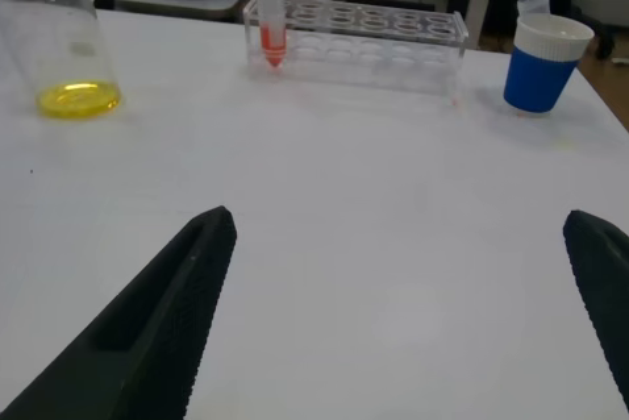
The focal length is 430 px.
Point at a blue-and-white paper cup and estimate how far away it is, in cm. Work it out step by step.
Position in the image: (553, 38)
Opposite edges: (512, 58), (572, 69)
Apparent span = sqrt((572 - 512)^2 + (69 - 58)^2) = 61 px
Real span ≈ 6.3 cm
Depth = focal length * real span / apparent span = 430 * 6.3 / 61 = 44.4 cm
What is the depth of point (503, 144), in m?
0.438
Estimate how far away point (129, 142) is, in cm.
38.5
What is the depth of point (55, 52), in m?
0.366
